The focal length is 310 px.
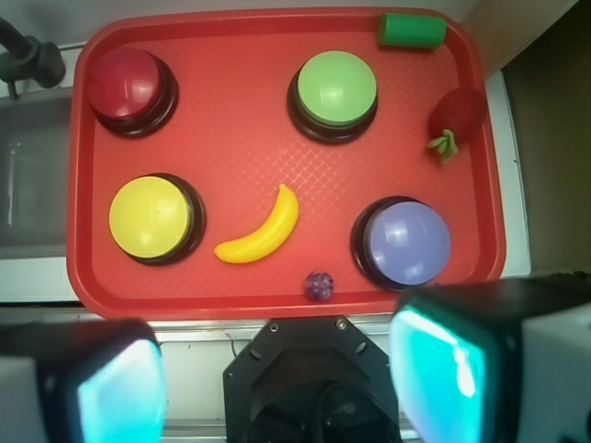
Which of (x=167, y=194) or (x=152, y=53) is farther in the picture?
(x=152, y=53)

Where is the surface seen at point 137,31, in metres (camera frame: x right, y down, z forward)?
(-0.159, -0.193, 0.295)

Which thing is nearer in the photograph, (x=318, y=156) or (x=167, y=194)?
(x=167, y=194)

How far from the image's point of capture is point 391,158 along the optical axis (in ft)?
1.004

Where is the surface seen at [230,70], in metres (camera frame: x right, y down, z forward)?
(-0.065, -0.152, 0.306)

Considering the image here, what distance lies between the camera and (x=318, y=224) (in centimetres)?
29.6

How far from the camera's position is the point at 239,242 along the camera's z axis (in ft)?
0.919

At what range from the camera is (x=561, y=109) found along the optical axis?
26.3cm

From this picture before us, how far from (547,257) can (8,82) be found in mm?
578

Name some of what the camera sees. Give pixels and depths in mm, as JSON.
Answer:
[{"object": "green cylinder", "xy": [410, 31], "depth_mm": 294}, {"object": "small purple ball", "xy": [320, 284], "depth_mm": 275}, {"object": "yellow button", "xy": [150, 218], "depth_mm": 253}, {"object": "strawberry", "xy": [455, 116], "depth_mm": 281}, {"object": "tray", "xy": [240, 155], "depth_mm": 299}, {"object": "green button", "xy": [337, 89], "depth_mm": 273}]

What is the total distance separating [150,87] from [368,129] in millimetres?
208

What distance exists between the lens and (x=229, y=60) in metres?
0.307

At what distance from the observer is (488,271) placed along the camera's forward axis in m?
0.291

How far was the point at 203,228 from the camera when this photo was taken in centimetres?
28.4

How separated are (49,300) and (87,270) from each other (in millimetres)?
59

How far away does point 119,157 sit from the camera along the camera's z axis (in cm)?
29.3

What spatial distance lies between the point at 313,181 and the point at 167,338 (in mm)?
204
